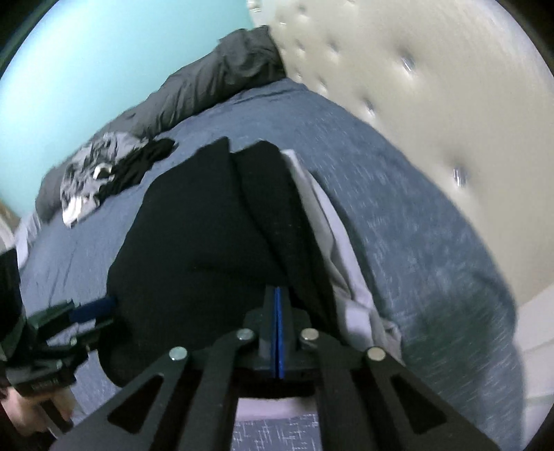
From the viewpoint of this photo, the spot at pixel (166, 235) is 18 cm away.
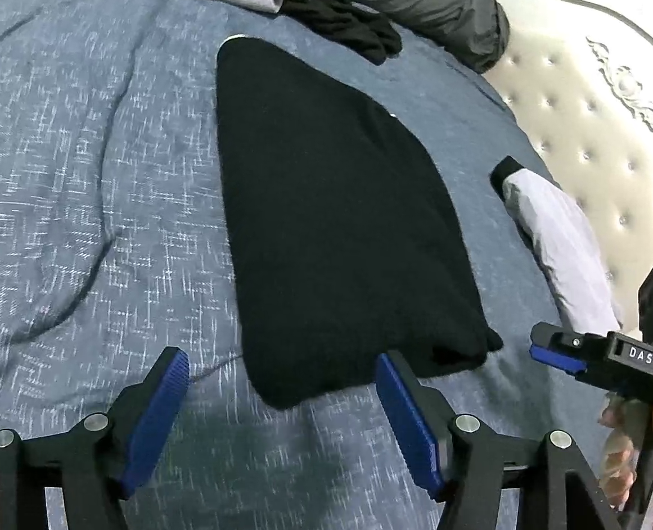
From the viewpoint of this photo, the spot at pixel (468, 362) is 28 cm away.
